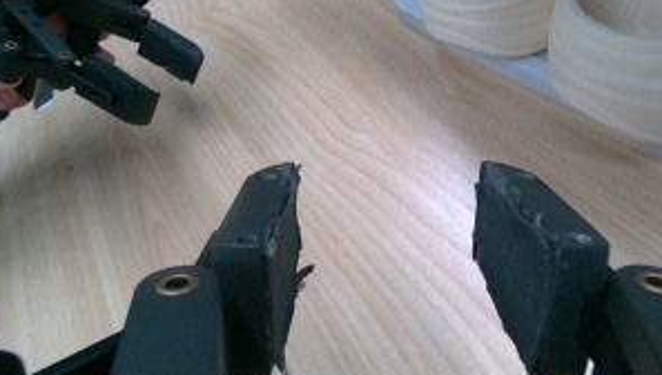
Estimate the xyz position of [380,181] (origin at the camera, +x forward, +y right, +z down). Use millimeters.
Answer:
(250, 26, -3)

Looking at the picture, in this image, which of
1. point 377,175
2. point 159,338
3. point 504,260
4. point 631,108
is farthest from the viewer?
point 377,175

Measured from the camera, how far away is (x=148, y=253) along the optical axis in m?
0.29

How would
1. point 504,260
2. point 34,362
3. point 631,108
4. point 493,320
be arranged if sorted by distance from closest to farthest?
point 504,260 < point 631,108 < point 493,320 < point 34,362

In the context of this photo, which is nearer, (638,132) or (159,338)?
(159,338)

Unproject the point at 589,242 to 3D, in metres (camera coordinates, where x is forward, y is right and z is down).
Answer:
(0.070, 0.038, 0.008)

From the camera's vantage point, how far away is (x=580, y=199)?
7.93 inches

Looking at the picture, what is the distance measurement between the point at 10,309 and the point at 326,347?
0.23m

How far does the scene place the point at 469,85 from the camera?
10.13 inches

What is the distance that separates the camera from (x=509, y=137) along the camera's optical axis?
0.23 m

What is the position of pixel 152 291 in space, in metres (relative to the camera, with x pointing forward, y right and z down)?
(0.069, -0.025, 0.014)

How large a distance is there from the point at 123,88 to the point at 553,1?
21.0 cm

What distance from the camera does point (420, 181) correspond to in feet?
0.79

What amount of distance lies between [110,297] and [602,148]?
0.27 meters

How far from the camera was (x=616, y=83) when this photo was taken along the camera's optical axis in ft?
0.55

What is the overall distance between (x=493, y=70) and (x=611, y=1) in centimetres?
7.3

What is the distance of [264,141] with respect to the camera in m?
0.30

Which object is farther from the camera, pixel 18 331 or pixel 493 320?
pixel 18 331

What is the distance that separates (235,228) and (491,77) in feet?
0.70

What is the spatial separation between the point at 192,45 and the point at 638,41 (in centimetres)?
24.0

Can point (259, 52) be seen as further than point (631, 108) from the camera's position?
Yes

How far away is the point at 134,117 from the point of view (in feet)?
0.85

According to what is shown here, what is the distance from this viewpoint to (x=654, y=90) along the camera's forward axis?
16.2 centimetres
